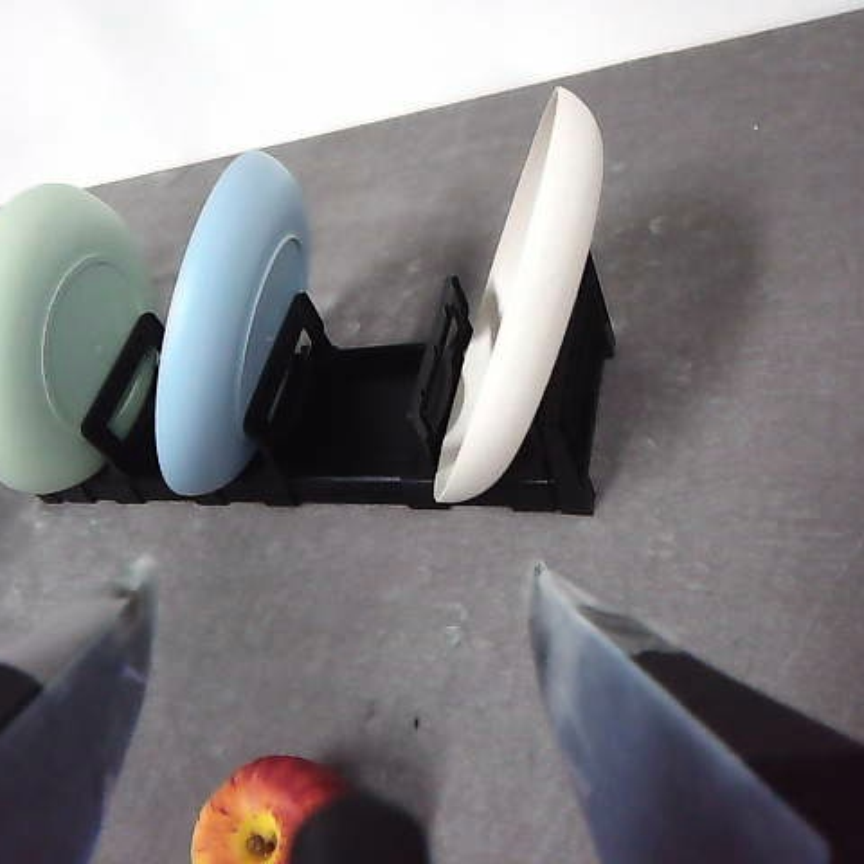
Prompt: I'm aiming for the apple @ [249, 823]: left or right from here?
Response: Left

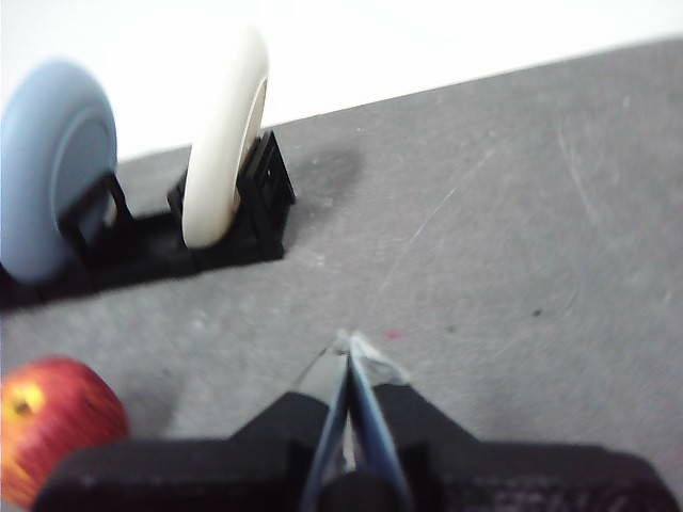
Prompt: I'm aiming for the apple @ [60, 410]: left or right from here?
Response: Left

